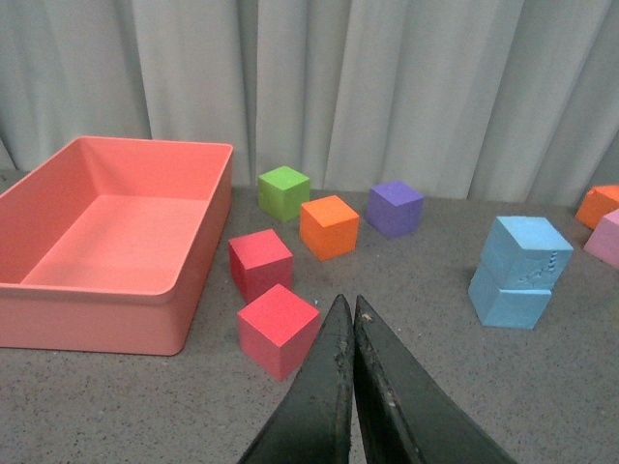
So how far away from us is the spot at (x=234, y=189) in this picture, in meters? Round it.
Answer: 0.69 meters
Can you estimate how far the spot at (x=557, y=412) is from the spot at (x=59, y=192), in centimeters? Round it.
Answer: 66 centimeters
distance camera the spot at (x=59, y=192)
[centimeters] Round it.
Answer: 54 centimeters
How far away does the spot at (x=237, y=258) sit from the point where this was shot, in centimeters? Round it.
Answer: 45 centimeters
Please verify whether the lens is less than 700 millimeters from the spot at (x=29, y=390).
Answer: yes
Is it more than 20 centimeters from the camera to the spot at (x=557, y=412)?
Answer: yes
